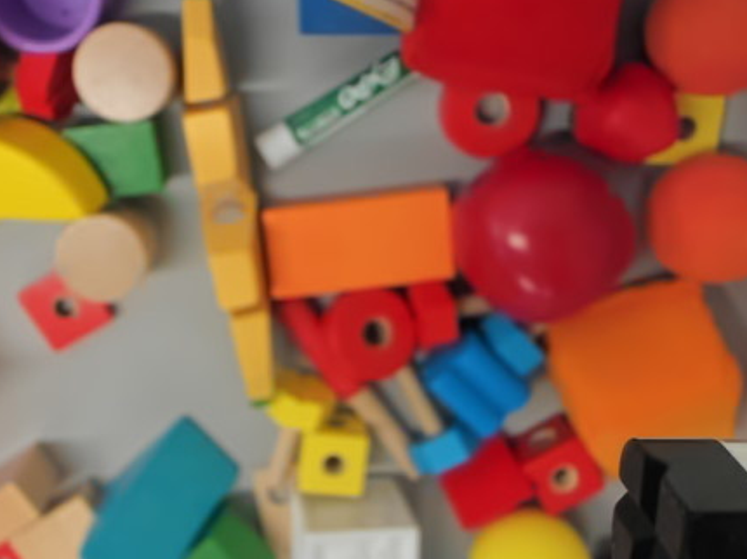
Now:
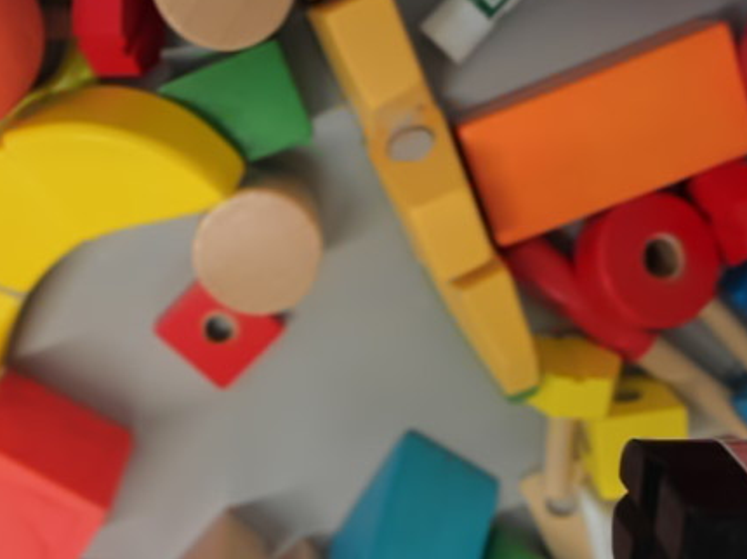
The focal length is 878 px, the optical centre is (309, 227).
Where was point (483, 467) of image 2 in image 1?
[231, 456]
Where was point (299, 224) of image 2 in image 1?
[133, 247]
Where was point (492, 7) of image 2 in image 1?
[302, 140]
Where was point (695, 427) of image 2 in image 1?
[375, 457]
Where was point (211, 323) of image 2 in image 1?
[59, 302]
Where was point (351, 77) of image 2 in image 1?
[191, 160]
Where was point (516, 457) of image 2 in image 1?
[255, 452]
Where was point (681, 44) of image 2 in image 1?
[416, 195]
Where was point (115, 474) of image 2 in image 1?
out of view
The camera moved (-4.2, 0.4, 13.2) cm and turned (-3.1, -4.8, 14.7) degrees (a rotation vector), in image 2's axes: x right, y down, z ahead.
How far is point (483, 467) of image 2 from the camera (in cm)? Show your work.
Same point in image 1: (231, 456)
Lens distortion: small
With the camera's turn undone = (231, 456) rotated by (3.1, 4.8, -14.7) degrees = (358, 409)
Parallax in x = 358 - 483 = -125 px
Pixels from centre = 358 - 309 = 49 px
Depth = (focal length · move right - pixels from centre · move ahead) / parallax = (878 · (-4.2) - 49 · 13.2) / (-125) = (-3687.6 - 646.8) / (-125) = -4334.4 / (-125) = 34.7 cm
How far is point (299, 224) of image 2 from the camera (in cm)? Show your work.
Same point in image 1: (133, 247)
Lens distortion: small
With the camera's turn undone = (133, 247) rotated by (3.1, 4.8, -14.7) degrees = (212, 234)
Parallax in x = 212 - 299 = -87 px
Pixels from centre = 212 - 309 = -97 px
Depth = (focal length · move right - pixels from centre · move ahead) / parallax = (878 · (-4.2) - (-97) · 13.2) / (-87) = (-3687.6 - (-1280.4)) / (-87) = -2407.2 / (-87) = 27.7 cm
